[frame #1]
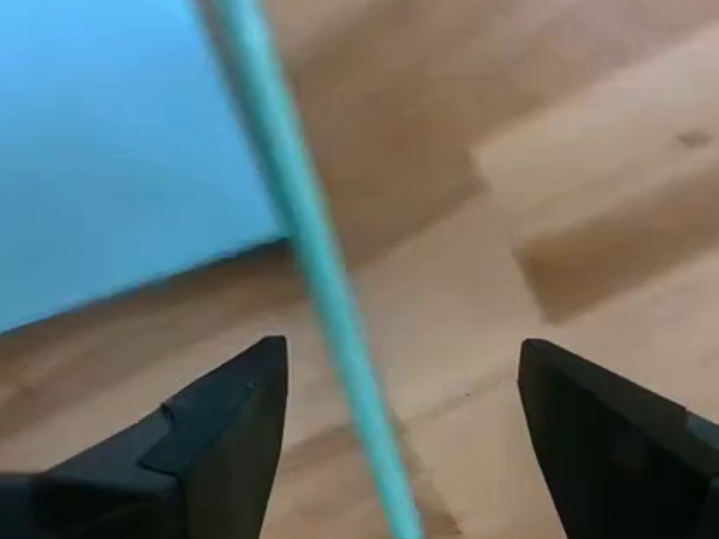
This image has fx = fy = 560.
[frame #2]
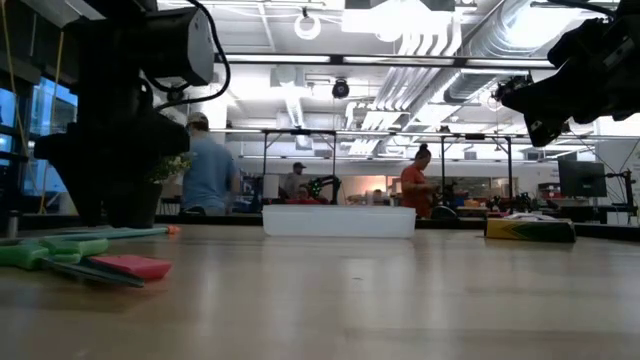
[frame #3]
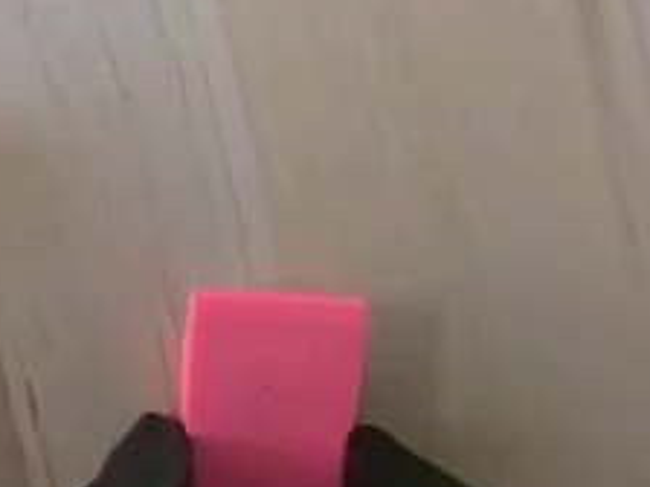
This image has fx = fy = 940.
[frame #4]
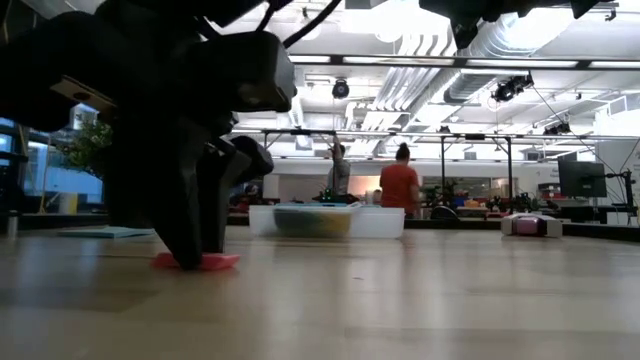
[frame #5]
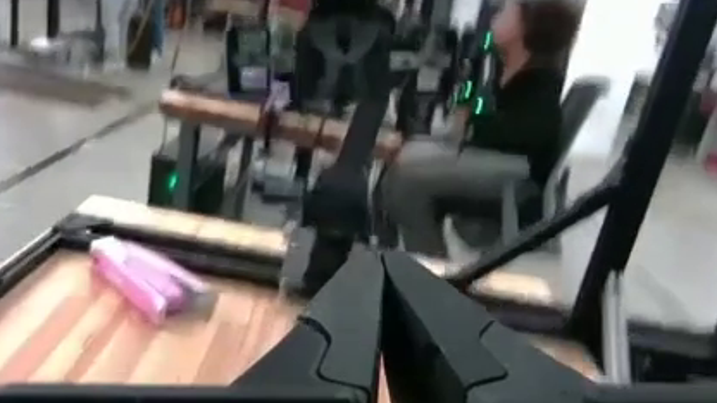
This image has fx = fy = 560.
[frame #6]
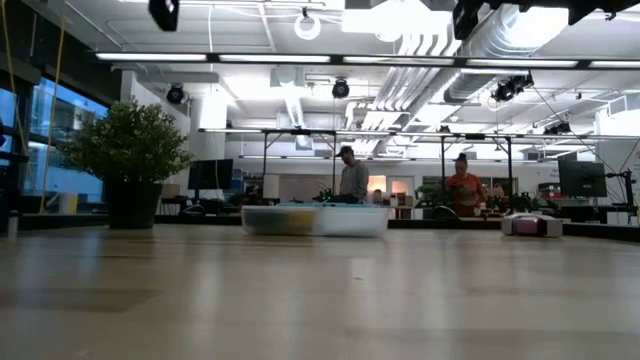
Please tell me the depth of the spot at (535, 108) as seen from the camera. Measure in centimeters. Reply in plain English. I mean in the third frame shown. 12.2 cm from the camera.
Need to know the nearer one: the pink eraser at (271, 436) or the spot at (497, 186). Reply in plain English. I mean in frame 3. The pink eraser at (271, 436) is in front.
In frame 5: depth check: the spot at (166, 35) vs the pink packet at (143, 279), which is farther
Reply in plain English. My answer is the spot at (166, 35).
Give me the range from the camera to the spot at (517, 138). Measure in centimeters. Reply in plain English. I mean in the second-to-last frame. Close to 196.4 cm.
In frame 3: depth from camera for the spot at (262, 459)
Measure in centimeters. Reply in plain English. Maybe 9.4 cm.
